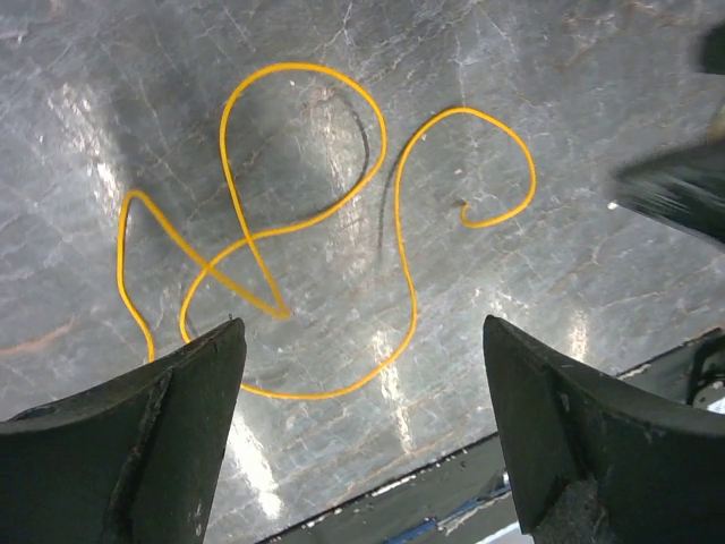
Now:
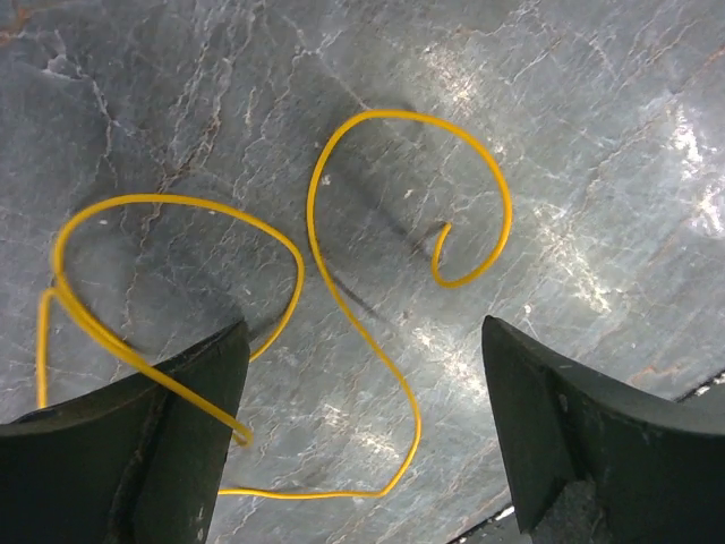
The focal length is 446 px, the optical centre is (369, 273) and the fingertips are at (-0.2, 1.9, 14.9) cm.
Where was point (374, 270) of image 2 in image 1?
[415, 212]
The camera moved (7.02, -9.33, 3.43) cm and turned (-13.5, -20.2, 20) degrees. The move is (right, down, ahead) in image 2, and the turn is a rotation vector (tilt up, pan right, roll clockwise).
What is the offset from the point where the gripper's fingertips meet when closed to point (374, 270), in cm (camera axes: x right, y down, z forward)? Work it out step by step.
Match in image 1: (415, 212)
Lens distortion: small
Without the rotation = (415, 212) rotated by (13.5, 20.2, -20) degrees = (544, 43)
Disparity in y = 43 - 270 = -227 px
Pixels from centre = 43 - 273 = -230 px
Depth = (focal length * move down - pixels from centre * move ahead) / disparity = (446 * (-9.33) - (-230) * 3.43) / (-227) = (-4161.18 - (-788.9)) / (-227) = -3372.28 / (-227) = 14.9 cm
Right of the camera = (x - centre x) * depth / focal length = (374 - 369) * 14.9 / 446 = 0.2 cm
Down from the camera = (y - centre y) * depth / focal length = (270 - 273) * 14.9 / 446 = -0.1 cm
Offset = (right, down, depth) - fingertips = (0.2, -0.1, 14.9) - (-0.2, 1.9, 14.9) = (0.4, -2.0, 0.0) cm
If I closed now, would that point be between the fingertips? maybe
